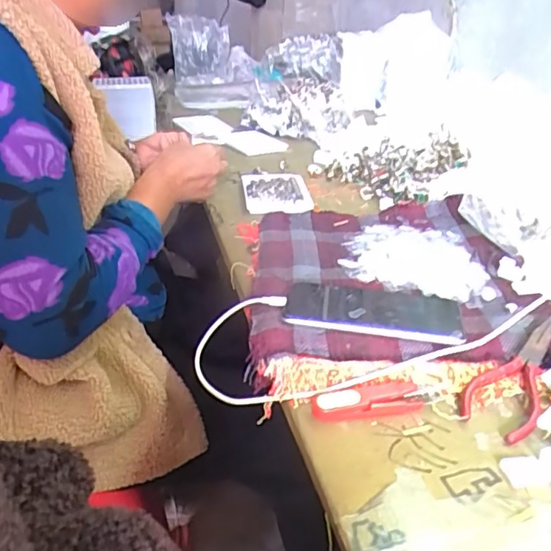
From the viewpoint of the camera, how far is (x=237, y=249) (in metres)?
0.672

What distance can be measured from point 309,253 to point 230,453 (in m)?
0.326

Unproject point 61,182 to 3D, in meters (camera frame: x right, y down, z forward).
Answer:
(-0.209, -0.091, 0.538)

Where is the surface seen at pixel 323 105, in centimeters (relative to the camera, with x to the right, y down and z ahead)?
(9.5, -33.8, 110.0)

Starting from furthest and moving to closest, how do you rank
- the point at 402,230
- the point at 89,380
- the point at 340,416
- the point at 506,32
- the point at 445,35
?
the point at 445,35 → the point at 506,32 → the point at 402,230 → the point at 89,380 → the point at 340,416

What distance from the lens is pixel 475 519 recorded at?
347mm

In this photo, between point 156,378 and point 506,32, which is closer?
point 156,378

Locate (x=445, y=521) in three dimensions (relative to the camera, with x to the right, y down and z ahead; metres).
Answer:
(0.107, 0.154, 0.345)

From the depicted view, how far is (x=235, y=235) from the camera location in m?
0.699

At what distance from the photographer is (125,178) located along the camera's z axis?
0.625 m

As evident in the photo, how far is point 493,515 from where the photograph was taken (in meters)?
0.350

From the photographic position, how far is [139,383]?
641mm

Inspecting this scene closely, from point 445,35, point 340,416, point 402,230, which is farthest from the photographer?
point 445,35

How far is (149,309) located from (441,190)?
46.0 cm

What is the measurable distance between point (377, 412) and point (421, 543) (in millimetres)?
108

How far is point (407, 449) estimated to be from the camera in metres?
0.396

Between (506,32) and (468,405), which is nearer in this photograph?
(468,405)

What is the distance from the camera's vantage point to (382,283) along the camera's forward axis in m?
0.566

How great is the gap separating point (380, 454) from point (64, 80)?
45.9 centimetres

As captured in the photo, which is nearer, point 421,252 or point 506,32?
point 421,252

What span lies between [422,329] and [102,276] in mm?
314

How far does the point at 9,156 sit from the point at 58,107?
0.085m

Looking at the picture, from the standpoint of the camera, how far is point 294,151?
1.022 m
